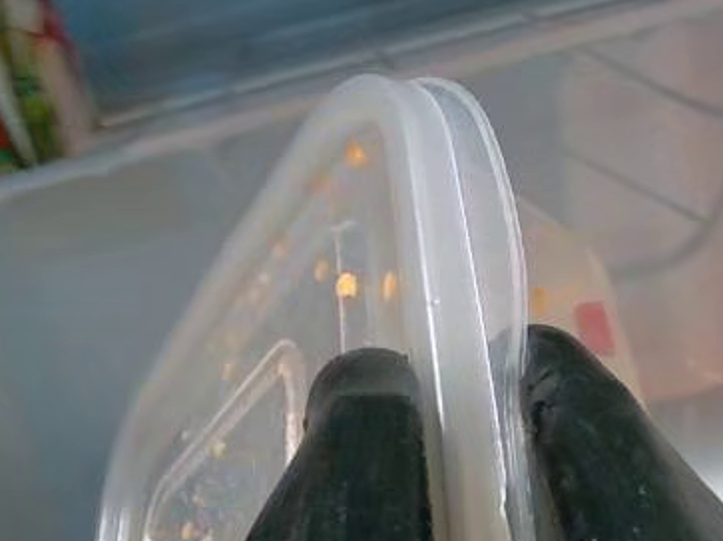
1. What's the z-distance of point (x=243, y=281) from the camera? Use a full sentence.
The distance from the camera to point (x=243, y=281) is 7.6 in.
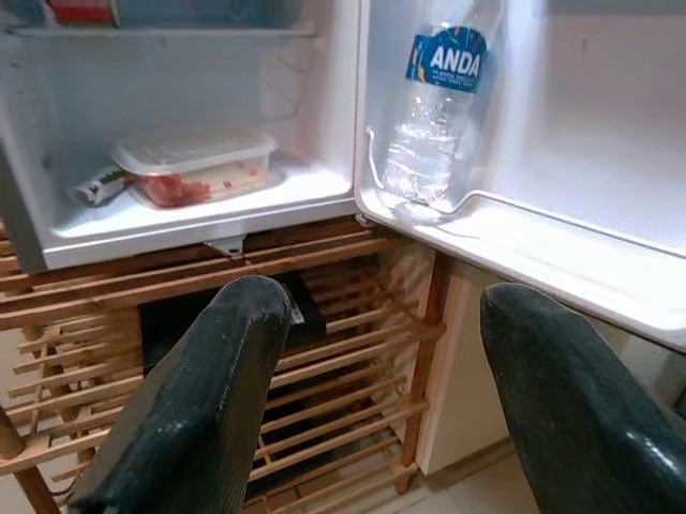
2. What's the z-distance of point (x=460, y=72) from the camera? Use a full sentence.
The distance from the camera to point (x=460, y=72) is 13.6 in.
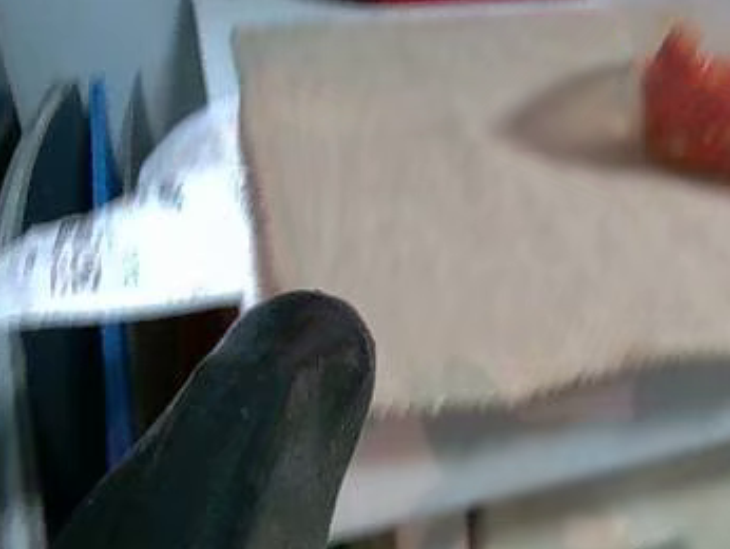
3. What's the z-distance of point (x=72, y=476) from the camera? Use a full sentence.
The distance from the camera to point (x=72, y=476) is 11.1 in.
